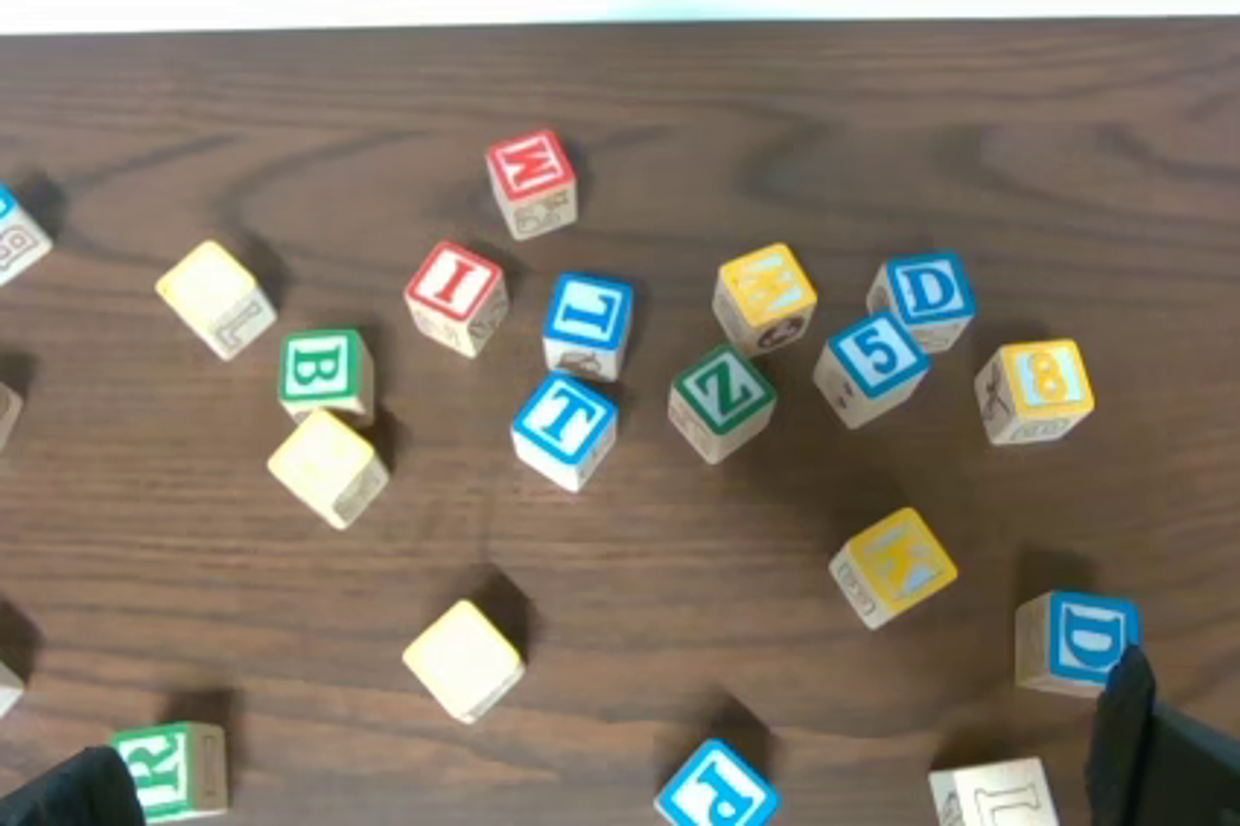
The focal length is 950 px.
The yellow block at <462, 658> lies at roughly 0.328 m from the camera.
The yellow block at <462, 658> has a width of 0.033 m.
